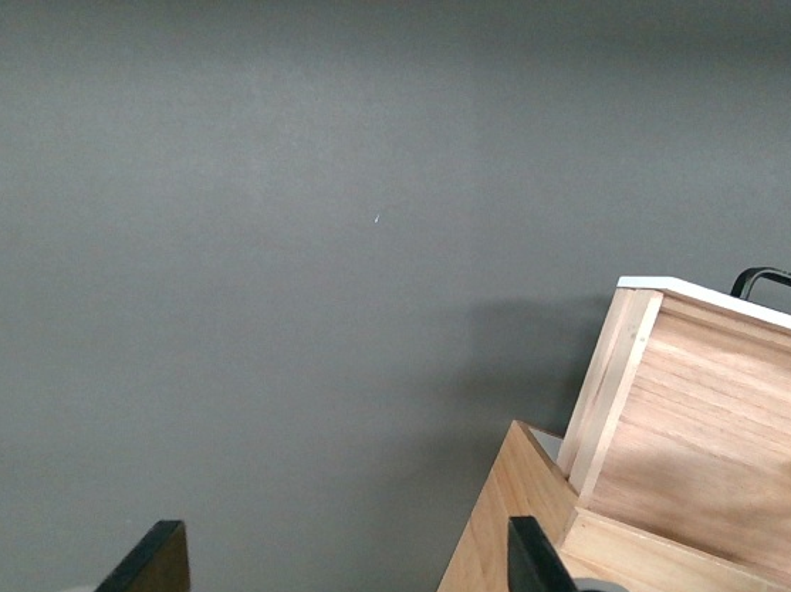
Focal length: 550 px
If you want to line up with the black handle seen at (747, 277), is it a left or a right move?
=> Right
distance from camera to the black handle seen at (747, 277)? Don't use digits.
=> Forty-two centimetres
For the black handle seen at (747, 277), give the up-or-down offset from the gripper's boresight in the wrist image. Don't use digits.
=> Nine centimetres up
